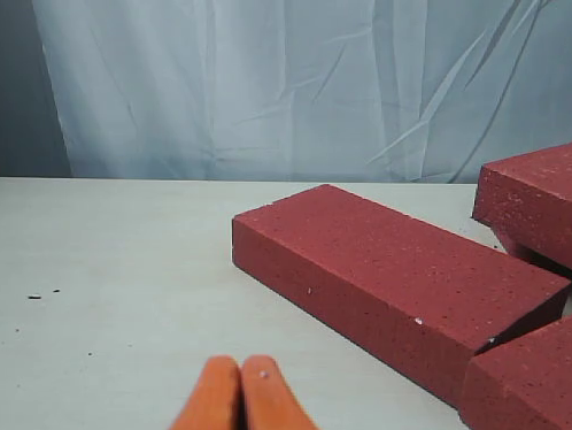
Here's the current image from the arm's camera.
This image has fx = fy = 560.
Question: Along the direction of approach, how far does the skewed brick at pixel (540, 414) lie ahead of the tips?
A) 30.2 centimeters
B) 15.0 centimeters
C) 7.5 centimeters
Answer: B

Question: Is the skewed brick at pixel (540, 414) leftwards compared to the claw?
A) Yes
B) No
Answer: B

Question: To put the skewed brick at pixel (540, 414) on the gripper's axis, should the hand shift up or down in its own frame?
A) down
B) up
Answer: A

